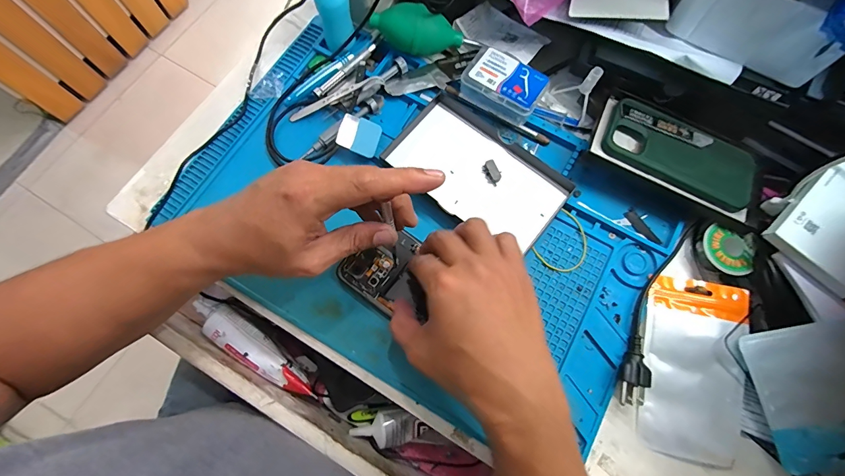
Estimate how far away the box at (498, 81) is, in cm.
41.0
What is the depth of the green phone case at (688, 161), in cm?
38.3
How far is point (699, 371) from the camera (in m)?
0.337
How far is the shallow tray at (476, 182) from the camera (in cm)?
39.6
